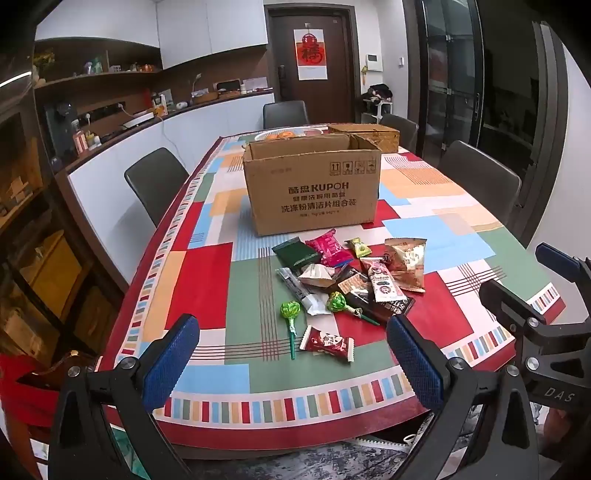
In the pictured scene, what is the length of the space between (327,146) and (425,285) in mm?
346

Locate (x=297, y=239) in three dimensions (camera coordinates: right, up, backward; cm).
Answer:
(0.7, 2.2, -41.0)

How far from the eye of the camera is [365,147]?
15.66 inches

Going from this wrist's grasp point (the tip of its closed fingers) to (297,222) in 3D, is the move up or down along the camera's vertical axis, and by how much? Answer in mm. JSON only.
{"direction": "up", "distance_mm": 88}

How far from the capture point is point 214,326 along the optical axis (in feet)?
0.96

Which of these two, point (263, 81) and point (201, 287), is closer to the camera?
point (201, 287)

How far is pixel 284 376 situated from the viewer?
9.26 inches

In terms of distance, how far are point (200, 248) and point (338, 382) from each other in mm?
347

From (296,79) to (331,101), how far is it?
1.606ft

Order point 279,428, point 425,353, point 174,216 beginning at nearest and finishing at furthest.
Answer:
point 425,353 < point 279,428 < point 174,216

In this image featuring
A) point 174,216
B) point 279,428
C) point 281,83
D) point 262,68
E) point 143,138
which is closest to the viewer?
point 279,428

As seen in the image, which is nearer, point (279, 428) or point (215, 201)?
point (279, 428)

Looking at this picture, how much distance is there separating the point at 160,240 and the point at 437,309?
1.832ft

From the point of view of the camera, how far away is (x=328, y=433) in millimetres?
179

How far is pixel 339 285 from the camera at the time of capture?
1.020 ft

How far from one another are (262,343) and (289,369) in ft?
0.16

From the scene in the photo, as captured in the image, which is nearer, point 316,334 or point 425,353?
point 425,353

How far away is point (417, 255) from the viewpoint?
30.0cm

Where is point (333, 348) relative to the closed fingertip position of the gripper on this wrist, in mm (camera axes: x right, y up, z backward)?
(46, -75, -110)

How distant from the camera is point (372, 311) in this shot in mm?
275

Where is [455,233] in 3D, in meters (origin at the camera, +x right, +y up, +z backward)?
(0.345, 0.038, -0.391)

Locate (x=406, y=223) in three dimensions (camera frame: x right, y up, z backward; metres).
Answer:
(0.234, 0.058, -0.428)

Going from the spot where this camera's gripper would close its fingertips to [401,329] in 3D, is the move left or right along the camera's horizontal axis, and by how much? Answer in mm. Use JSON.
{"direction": "right", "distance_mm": 50}

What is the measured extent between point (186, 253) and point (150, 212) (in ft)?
1.82

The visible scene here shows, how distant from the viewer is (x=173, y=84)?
1665mm

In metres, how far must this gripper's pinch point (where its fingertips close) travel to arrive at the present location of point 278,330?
0.17

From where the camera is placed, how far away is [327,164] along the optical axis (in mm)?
344
